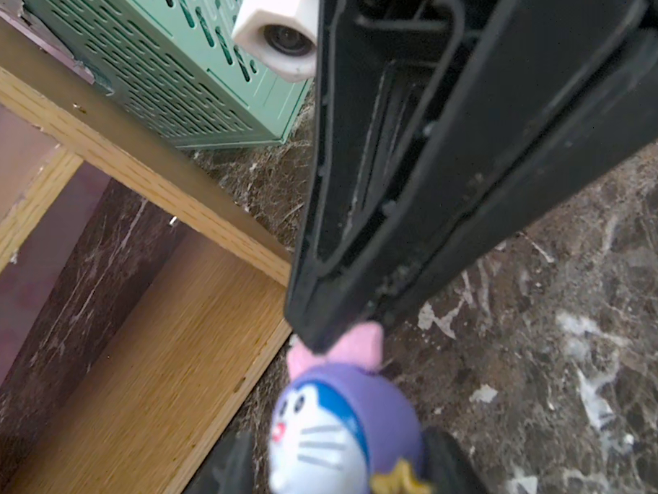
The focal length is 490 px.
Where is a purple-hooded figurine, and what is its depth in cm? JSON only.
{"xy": [347, 428], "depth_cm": 8.0}
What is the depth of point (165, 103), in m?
0.44
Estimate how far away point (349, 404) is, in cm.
8.2
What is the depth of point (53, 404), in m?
0.44
